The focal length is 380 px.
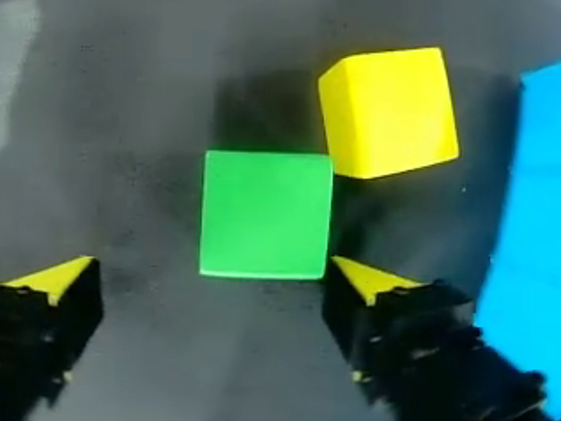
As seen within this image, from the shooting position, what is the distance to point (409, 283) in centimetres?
9.2

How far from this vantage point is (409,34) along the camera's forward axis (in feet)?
0.37

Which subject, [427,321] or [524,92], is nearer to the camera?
[427,321]

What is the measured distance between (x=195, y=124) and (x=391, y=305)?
0.07m

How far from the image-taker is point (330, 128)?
10.6cm

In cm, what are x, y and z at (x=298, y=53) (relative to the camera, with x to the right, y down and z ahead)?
(0.6, -4.7, 10.8)

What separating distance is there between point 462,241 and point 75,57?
14.6 centimetres

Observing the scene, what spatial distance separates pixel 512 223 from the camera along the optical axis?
120 millimetres

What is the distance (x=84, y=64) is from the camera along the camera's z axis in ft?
0.32

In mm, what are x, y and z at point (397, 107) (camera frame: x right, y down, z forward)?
(28, -23, 84)

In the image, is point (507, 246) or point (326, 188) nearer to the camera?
point (326, 188)

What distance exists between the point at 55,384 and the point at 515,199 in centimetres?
15.0

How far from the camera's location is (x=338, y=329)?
103 millimetres

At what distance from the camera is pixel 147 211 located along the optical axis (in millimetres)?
108

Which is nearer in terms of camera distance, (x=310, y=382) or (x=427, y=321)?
(x=427, y=321)

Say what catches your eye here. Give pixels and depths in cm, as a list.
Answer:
- green cube [268,216]: 8.3 cm
- yellow cube [388,112]: 8.4 cm

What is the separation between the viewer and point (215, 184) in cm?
8.0

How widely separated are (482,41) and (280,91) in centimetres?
8.2
